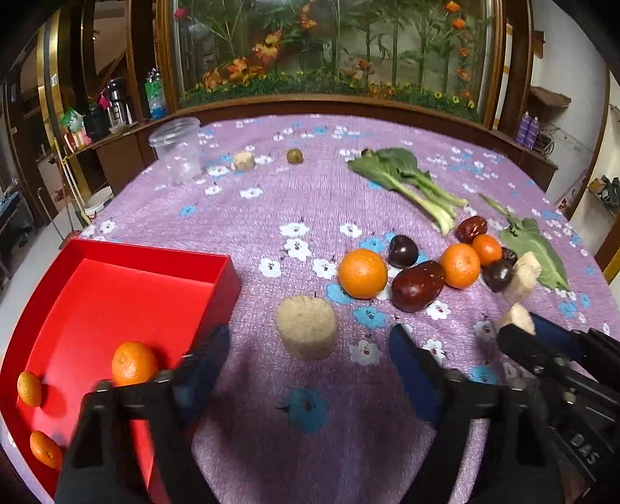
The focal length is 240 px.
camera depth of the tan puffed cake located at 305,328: 123mm
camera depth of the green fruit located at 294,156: 318mm
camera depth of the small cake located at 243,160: 304mm
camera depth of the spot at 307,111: 1010mm
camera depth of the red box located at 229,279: 153mm
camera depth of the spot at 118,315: 150mm
